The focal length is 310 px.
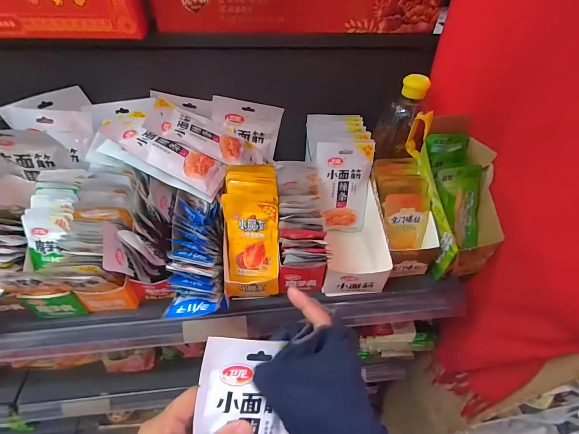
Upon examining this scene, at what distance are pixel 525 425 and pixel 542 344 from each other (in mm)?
1013

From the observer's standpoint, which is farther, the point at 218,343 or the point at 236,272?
the point at 236,272

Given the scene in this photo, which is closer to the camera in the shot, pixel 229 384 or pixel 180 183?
pixel 229 384

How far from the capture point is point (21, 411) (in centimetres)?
70.2

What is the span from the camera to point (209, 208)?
19.62 inches

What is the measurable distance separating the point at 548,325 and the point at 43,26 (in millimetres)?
821

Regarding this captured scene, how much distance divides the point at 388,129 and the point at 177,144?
0.368 metres

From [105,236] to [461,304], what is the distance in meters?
0.593

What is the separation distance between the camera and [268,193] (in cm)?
48.8

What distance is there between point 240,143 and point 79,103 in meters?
0.285

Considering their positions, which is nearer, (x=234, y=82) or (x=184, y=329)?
(x=184, y=329)

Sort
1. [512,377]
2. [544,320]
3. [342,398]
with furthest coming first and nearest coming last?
[512,377] > [544,320] > [342,398]

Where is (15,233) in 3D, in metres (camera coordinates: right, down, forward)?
(-0.422, 0.025, 0.481)

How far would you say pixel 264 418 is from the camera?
27.7 cm

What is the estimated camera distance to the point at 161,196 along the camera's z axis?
0.485 m

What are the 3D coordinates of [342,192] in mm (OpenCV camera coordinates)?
(97, -45, 571)

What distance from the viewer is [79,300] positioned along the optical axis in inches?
18.20

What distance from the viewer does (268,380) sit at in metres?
0.278

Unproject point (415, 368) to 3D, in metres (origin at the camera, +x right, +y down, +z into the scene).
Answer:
(0.359, 0.431, 0.890)

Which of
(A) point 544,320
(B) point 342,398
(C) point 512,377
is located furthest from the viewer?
(C) point 512,377

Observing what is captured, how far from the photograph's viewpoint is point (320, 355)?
27.5 centimetres

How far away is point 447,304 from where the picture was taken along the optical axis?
582mm

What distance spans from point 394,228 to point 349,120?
8.74 inches
